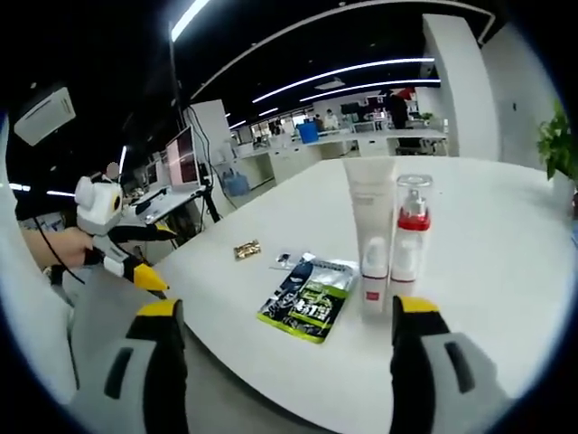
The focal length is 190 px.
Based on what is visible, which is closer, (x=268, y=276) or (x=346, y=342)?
(x=346, y=342)

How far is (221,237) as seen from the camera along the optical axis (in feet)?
1.804

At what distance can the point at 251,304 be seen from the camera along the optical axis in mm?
284

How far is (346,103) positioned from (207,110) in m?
3.564

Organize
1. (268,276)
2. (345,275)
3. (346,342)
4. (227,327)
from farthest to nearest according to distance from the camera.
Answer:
(268,276), (345,275), (227,327), (346,342)

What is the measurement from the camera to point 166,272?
0.432 m

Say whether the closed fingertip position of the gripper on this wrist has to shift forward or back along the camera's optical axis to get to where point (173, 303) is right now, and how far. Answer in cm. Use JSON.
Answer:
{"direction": "back", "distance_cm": 3.9}

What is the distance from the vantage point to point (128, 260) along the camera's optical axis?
0.177m

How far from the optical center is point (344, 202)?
21.68 inches

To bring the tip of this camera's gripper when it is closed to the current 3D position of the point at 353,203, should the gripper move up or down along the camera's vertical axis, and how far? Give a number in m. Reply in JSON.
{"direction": "up", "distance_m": 0.069}

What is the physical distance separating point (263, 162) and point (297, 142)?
1038mm

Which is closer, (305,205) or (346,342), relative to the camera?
(346,342)

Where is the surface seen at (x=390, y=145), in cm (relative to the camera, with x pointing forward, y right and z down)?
(211.2, 135.7, -93.1)

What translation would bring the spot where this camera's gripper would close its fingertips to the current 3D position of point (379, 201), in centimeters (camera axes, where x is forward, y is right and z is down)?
(5.9, 8.8, -7.1)

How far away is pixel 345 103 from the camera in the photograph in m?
4.289

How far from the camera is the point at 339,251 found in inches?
13.85

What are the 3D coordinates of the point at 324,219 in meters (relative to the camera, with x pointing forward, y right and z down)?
(0.486, 0.096, 0.009)

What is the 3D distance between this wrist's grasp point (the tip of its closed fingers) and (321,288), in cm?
16.4

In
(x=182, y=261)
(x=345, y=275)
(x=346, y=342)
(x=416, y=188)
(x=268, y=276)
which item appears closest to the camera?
(x=416, y=188)

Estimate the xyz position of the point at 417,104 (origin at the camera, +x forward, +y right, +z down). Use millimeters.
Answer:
(3312, 3273, -2801)

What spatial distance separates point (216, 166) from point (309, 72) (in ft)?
10.671

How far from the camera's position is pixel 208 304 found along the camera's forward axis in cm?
30.1

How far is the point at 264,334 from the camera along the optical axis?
0.225m

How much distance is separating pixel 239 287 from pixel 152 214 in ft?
1.567

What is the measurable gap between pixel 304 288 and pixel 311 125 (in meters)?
2.972

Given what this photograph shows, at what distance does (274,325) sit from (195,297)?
188 mm

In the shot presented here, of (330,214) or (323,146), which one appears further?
(323,146)
